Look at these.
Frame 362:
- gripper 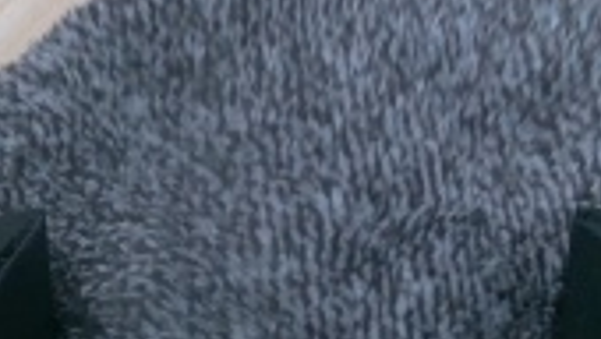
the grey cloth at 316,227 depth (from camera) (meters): 0.09
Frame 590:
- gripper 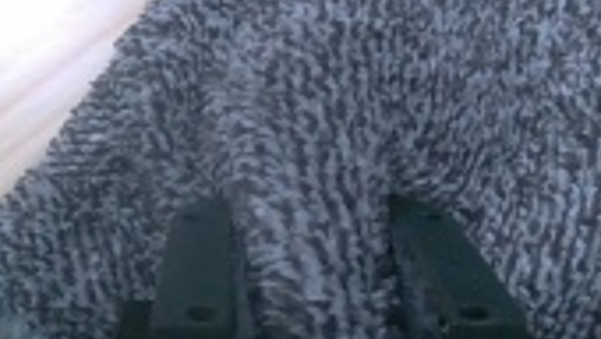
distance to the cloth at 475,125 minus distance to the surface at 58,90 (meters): -0.12
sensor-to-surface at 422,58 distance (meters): 0.10
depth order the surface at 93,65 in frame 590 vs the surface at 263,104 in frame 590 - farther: surface at 93,65 in frame 590
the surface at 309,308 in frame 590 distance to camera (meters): 0.08
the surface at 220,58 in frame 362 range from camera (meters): 0.11
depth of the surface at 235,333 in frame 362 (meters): 0.09
